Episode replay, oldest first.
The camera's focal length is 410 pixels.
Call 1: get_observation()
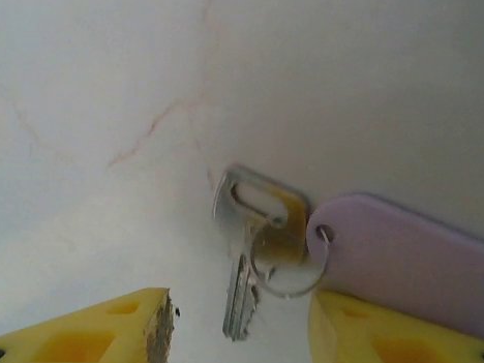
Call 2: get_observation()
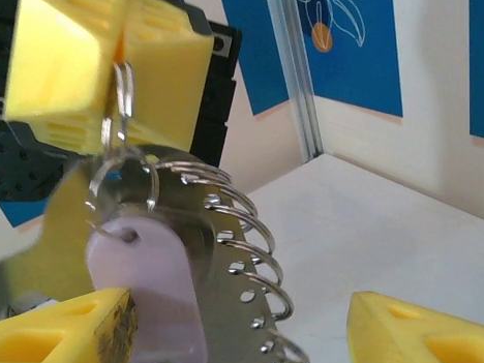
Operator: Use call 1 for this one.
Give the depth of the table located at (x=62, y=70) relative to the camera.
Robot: approx. 0.110 m
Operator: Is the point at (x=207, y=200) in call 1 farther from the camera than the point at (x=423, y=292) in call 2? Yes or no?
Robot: no
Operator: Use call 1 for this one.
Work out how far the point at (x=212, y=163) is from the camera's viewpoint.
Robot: approx. 0.093 m
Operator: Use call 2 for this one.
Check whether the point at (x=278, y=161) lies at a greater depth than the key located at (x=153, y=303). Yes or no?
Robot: yes
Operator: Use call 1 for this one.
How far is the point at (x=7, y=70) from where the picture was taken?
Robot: approx. 0.125 m
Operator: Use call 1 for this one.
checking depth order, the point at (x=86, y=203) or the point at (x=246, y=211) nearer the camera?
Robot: the point at (x=246, y=211)
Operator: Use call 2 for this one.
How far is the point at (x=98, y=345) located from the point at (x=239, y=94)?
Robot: approx. 0.814 m
